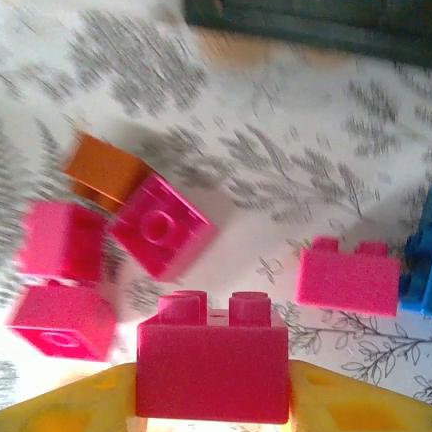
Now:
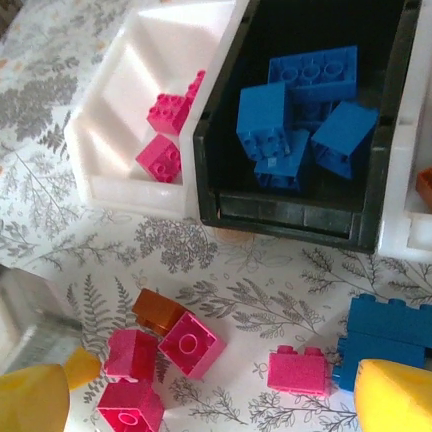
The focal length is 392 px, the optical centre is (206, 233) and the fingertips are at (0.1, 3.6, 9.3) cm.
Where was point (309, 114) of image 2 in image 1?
out of view
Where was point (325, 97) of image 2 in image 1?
out of view
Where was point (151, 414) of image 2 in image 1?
[96, 330]
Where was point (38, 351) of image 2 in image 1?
out of view
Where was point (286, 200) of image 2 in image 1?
out of view
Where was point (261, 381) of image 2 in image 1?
[272, 287]
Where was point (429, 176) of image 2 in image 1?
out of view
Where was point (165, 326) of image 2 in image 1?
[118, 198]
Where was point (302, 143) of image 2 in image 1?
out of view
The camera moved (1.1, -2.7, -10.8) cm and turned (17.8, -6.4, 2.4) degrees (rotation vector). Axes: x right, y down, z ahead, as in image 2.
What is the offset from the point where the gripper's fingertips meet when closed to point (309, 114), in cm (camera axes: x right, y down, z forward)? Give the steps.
Match in image 1: out of view, so can't triangulate
Depth by eye ≈ 29.7 cm
Right of the camera = (x - centre x) · depth / focal length = (309 - 206) · 29.7 / 392 = 7.8 cm
Down from the camera = (y - centre y) · depth / focal length = (114 - 233) · 29.7 / 392 = -9.0 cm
Offset = (right, down, depth) - fingertips = (7.8, -9.0, 29.7) - (0.1, 3.6, 9.3) = (7.7, -12.6, 20.4) cm
Between the fingers? no
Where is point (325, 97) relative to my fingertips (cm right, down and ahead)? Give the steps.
Match in image 1: out of view, so can't triangulate
Depth by eye ≈ 28.5 cm
Right of the camera = (x - centre x) · depth / focal length = (325 - 206) · 28.5 / 392 = 8.7 cm
Down from the camera = (y - centre y) · depth / focal length = (97 - 233) · 28.5 / 392 = -9.9 cm
Offset = (right, down, depth) - fingertips = (8.7, -9.9, 28.5) - (0.1, 3.6, 9.3) = (8.6, -13.5, 19.2) cm
Between the fingers? no
